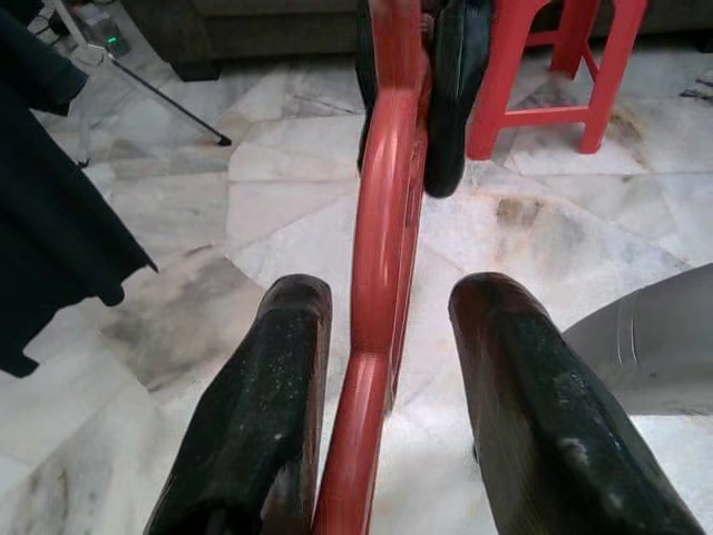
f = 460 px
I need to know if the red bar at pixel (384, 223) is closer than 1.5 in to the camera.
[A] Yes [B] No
[B] No

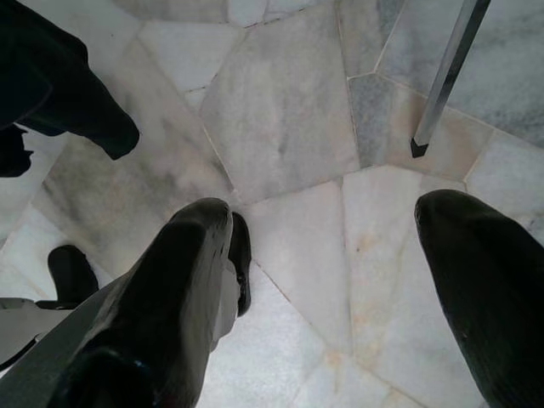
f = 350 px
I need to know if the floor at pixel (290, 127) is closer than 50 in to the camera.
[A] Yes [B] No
[A] Yes

